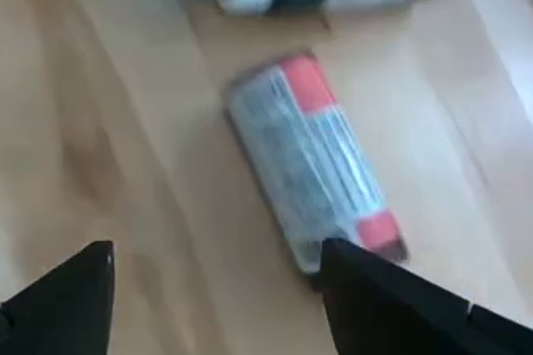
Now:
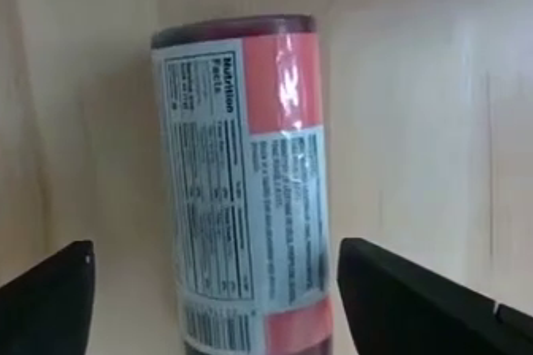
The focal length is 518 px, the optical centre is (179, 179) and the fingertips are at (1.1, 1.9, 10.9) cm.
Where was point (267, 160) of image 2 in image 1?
[321, 128]
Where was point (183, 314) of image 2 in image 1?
[298, 251]
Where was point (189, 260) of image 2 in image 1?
[292, 210]
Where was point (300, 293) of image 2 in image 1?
[371, 205]
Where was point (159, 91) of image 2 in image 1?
[239, 118]
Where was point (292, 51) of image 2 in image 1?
[311, 65]
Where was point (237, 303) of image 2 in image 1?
[335, 220]
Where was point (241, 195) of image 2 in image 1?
[313, 152]
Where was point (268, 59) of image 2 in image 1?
[300, 70]
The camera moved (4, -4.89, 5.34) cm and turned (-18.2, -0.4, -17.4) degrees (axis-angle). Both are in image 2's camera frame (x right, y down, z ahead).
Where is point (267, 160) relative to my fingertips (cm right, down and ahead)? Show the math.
Same point in image 1: (321, 128)
Lens distortion: small
Corrected for the turn = (321, 128) rotated by (18.2, 0.4, 17.4) degrees = (371, 4)
Parallax in y = 4 - 160 = -156 px
Pixels from centre = 4 - 179 = -175 px
Depth = (focal length × move down - pixels from centre × move ahead) / parallax = (518 × (-4.89) - (-175) × 5.34) / (-156) = (-2533.02 - (-934.5)) / (-156) = -1598.52 / (-156) = 10.2 cm
Right of the camera = (x - centre x) × depth / focal length = (267 - 179) × 10.2 / 518 = 1.7 cm
Down from the camera = (y - centre y) × depth / focal length = (160 - 179) × 10.2 / 518 = -0.4 cm
From the fingertips = (right, down, depth) - fingertips = (1.7, -0.4, 10.2) - (1.1, 1.9, 10.9) = (0.6, -2.3, -0.7) cm
Would closing now pinch that exact spot? no
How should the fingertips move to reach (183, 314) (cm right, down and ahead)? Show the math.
Same point in image 1: (298, 251)
Lens distortion: small
Corrected for the turn = (298, 251) rotated by (18.2, 0.4, 17.4) degrees = (299, 121)
Parallax in y = 121 - 314 = -193 px
Pixels from centre = 121 - 179 = -58 px
Depth = (focal length × move down - pixels from centre × move ahead) / parallax = (518 × (-4.89) - (-58) × 5.34) / (-193) = (-2533.02 - (-309.72)) / (-193) = -2223.3 / (-193) = 11.5 cm
Right of the camera = (x - centre x) × depth / focal length = (183 - 179) × 11.5 / 518 = 0.1 cm
Down from the camera = (y - centre y) × depth / focal length = (314 - 179) × 11.5 / 518 = 3.0 cm
From the fingertips = (right, down, depth) - fingertips = (0.1, 3.0, 11.5) - (1.1, 1.9, 10.9) = (-1.0, 1.1, 0.6) cm
Would closing now pinch that exact spot? maybe
